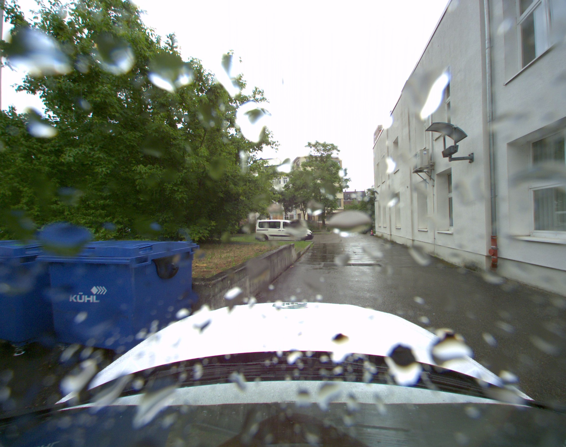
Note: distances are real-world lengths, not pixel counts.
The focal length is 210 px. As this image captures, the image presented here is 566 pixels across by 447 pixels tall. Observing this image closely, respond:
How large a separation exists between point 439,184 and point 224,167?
8271mm

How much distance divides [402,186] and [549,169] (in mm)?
7878

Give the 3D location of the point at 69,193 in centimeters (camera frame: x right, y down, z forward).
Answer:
(-579, -77, 563)

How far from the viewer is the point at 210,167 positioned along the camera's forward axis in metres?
5.90

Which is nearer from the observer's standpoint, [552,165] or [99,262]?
[99,262]

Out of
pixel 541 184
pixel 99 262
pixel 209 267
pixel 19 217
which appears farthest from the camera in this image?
pixel 19 217

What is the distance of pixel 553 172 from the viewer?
15.6 feet

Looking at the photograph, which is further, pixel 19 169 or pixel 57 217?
pixel 57 217

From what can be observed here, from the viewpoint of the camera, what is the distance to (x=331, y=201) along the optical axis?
31289mm

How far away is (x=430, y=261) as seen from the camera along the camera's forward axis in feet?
25.2

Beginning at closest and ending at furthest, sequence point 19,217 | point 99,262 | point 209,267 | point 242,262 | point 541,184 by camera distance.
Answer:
1. point 99,262
2. point 209,267
3. point 242,262
4. point 541,184
5. point 19,217

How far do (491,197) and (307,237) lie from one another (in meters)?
11.9

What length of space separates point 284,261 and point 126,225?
493 centimetres

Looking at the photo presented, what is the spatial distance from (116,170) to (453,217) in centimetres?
1032

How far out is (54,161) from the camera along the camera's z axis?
5.08 metres

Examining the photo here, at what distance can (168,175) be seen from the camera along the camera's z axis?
5760 millimetres

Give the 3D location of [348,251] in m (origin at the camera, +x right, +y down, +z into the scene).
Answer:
(3.25, 1.54, 11.18)

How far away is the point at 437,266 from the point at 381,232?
1274 centimetres

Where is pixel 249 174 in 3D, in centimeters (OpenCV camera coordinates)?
(-159, -201, 899)

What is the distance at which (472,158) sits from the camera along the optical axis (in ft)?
20.3

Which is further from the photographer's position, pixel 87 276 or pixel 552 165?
pixel 552 165

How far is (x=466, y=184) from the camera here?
655cm

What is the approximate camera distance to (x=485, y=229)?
19.2ft
